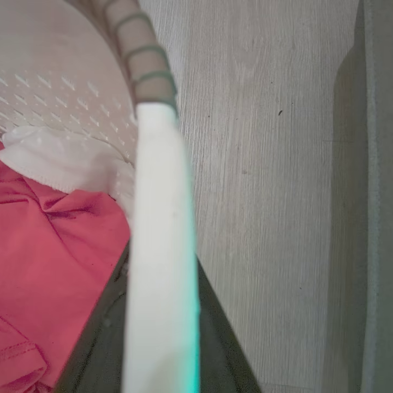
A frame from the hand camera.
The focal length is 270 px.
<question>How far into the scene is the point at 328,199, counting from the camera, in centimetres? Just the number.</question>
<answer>37.4</answer>
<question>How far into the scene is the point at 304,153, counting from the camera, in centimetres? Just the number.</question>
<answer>38.7</answer>
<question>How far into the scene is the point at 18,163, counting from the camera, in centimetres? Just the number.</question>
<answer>15.4</answer>
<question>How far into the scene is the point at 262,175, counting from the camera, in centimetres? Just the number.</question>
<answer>38.2</answer>
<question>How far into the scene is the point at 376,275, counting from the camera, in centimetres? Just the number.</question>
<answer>22.6</answer>
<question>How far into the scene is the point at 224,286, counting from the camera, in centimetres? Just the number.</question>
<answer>35.3</answer>
